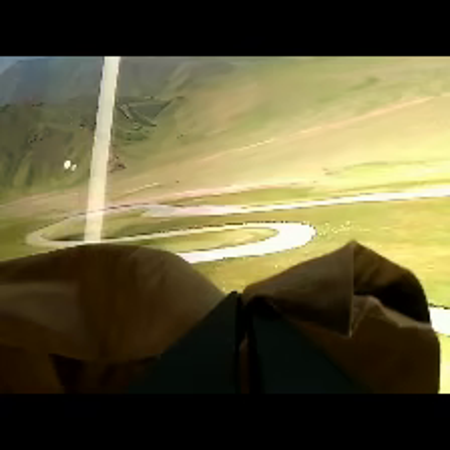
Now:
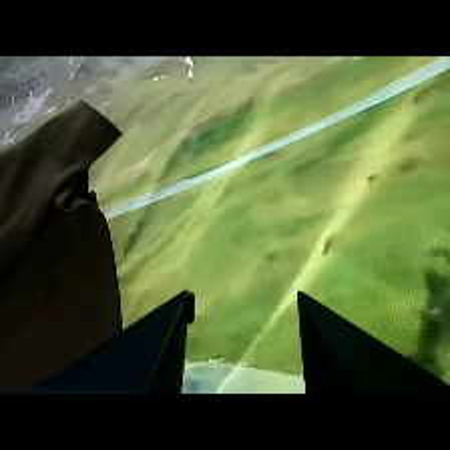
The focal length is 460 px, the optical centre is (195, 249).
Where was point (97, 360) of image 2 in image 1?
on the gripper
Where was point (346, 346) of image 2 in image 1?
on the gripper
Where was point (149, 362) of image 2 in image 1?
on the gripper
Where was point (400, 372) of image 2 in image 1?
on the gripper
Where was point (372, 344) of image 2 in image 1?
on the gripper
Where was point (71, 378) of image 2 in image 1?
on the gripper
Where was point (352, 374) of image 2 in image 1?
on the gripper
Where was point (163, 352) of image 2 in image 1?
on the gripper
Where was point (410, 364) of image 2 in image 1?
on the gripper
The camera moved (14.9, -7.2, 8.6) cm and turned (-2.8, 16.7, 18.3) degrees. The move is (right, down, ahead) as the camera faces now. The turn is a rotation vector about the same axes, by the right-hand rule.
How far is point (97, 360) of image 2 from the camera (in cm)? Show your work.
In image 1: it moves with the camera, so can't triangulate
Depth by eye ≈ 11.2 cm
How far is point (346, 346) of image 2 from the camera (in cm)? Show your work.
In image 1: it moves with the camera, so can't triangulate
Depth by eye ≈ 11.9 cm
